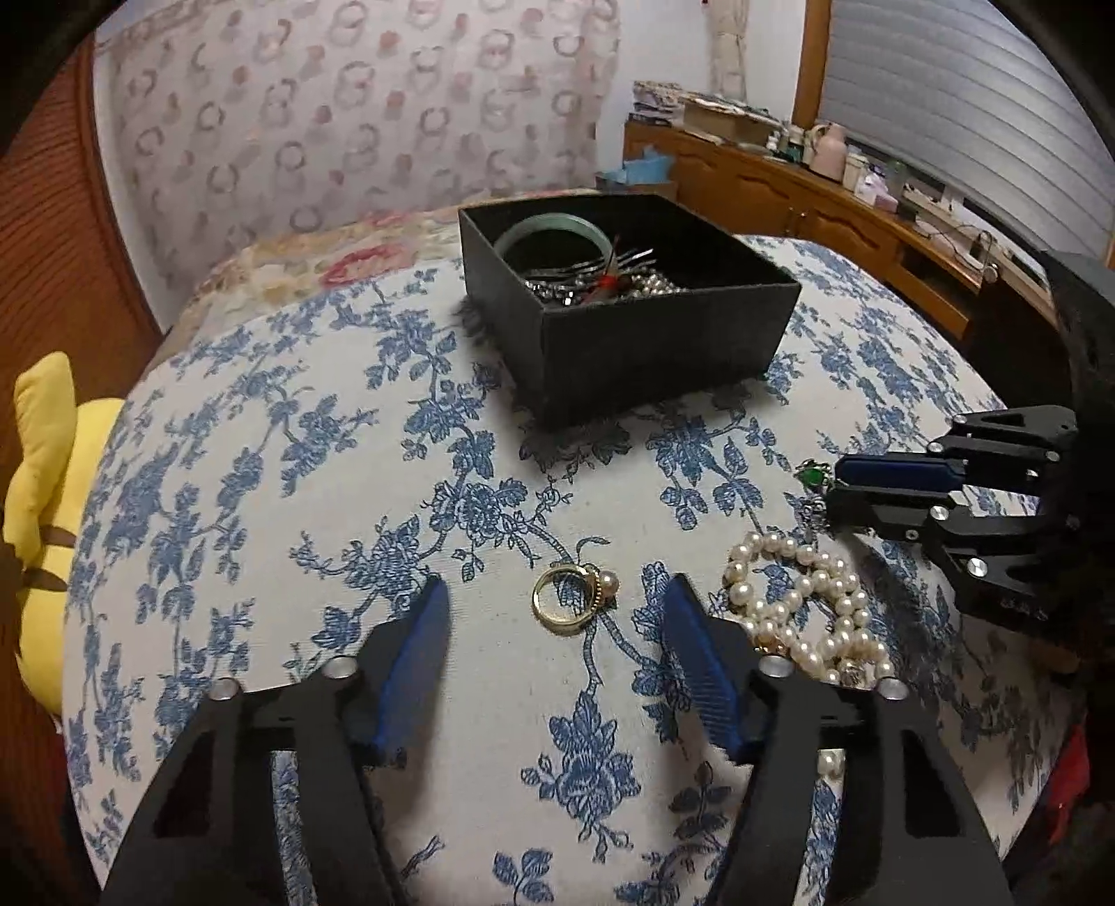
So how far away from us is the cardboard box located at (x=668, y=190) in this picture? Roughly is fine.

154 cm

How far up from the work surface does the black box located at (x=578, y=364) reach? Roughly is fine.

6 cm

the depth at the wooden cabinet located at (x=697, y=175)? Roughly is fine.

143 cm

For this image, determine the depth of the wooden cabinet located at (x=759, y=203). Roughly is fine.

123 cm

